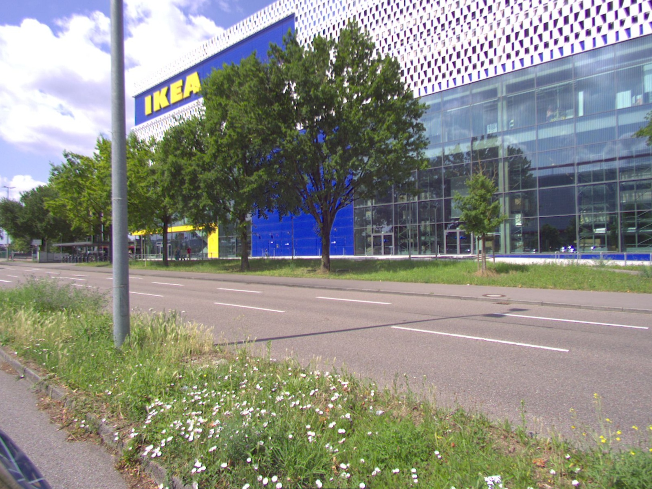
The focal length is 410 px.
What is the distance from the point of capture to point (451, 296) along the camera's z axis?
1489cm

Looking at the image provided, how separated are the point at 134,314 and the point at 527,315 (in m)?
9.85

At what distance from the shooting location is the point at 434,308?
12.1 meters

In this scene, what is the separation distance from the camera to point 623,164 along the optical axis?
96.8 ft

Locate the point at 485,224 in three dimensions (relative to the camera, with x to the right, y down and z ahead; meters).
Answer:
(7.52, -0.90, 19.15)

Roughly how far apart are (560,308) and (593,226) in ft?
75.5

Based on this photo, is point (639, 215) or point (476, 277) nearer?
point (476, 277)

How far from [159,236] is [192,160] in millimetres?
10853

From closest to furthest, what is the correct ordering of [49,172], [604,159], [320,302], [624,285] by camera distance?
[320,302], [624,285], [604,159], [49,172]

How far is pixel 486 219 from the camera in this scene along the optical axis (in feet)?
63.8

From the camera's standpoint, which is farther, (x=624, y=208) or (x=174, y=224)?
(x=174, y=224)

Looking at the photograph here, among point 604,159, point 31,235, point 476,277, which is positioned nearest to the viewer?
point 476,277

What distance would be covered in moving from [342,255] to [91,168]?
96.7ft

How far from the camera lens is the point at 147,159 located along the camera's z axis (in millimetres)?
36935

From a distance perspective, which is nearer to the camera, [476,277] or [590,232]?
[476,277]

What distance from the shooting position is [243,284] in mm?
22530

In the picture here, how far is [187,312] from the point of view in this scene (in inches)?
411

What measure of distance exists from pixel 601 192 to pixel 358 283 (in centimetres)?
2184

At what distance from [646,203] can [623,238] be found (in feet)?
8.84

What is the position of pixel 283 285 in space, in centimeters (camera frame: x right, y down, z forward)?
(-221, 207, 2101)

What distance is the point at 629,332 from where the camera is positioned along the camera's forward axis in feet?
26.1

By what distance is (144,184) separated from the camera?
34864mm

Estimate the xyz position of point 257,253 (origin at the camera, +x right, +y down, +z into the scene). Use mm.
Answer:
(-9087, 1161, 54037)
